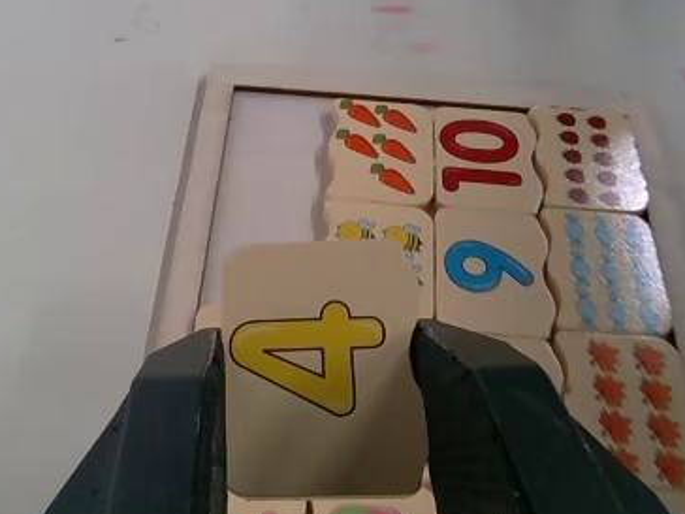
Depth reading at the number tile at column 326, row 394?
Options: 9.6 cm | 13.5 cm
9.6 cm
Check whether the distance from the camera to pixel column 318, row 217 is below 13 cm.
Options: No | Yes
No
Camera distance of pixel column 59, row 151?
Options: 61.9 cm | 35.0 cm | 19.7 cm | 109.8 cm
19.7 cm
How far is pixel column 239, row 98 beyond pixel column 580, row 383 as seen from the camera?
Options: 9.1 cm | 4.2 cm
4.2 cm
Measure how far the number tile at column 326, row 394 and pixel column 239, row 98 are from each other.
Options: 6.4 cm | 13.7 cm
13.7 cm
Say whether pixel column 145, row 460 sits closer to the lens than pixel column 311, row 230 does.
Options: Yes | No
Yes
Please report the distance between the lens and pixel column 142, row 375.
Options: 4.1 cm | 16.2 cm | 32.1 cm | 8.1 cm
8.1 cm
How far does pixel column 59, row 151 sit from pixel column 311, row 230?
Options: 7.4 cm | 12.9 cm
7.4 cm
